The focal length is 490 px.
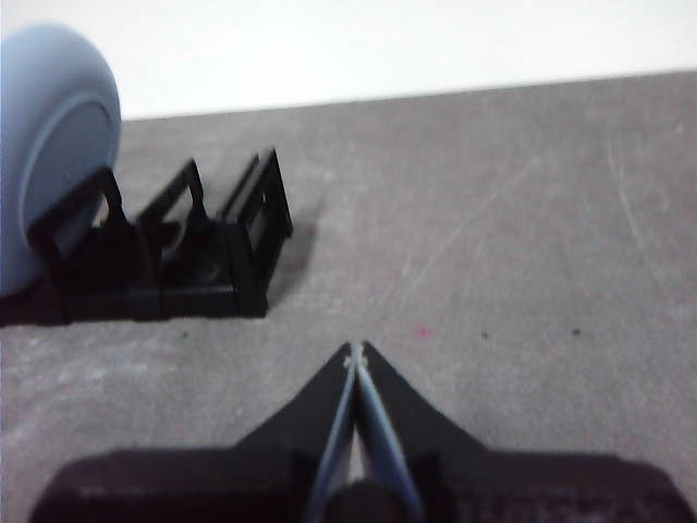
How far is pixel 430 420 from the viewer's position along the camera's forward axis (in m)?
0.088

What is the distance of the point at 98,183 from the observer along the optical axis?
389 mm

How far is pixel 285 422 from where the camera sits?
8.7cm

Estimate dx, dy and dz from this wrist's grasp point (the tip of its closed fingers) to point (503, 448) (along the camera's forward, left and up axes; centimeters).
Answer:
(11.4, -6.9, -6.1)

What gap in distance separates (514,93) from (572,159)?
24.0 cm

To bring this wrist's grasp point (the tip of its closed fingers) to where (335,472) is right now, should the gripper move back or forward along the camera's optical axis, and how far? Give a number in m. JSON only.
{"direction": "back", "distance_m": 0.029}

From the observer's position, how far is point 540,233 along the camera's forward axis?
0.385 meters

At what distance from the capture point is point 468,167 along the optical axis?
50.5 centimetres

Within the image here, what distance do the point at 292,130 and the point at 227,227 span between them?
392 millimetres

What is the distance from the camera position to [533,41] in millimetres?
697

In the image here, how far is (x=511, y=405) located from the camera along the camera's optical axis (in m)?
0.257

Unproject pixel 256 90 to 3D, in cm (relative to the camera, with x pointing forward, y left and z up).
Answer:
(76.4, 15.6, 26.2)

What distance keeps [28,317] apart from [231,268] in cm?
16.3

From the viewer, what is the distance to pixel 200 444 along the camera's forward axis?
0.258m

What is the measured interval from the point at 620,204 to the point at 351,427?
1.230 ft

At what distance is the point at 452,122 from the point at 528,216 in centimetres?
25.2

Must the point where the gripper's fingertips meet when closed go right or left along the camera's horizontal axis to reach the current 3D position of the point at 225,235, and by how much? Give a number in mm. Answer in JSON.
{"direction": "left", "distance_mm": 83}

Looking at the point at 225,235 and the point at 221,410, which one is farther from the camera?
the point at 225,235

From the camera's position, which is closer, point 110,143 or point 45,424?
point 45,424

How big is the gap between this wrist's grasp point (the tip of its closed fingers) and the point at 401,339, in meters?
0.187

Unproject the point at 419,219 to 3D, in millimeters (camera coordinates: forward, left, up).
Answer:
(426, -54, 35)

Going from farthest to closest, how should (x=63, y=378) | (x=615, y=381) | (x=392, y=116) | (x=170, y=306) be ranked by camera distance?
1. (x=392, y=116)
2. (x=170, y=306)
3. (x=63, y=378)
4. (x=615, y=381)

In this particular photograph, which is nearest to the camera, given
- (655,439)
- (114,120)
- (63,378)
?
(655,439)

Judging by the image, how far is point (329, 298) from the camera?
350 millimetres

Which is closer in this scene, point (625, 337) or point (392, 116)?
point (625, 337)

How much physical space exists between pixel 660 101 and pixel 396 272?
1.488ft

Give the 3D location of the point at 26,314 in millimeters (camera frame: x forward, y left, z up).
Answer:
(356, 239, -39)
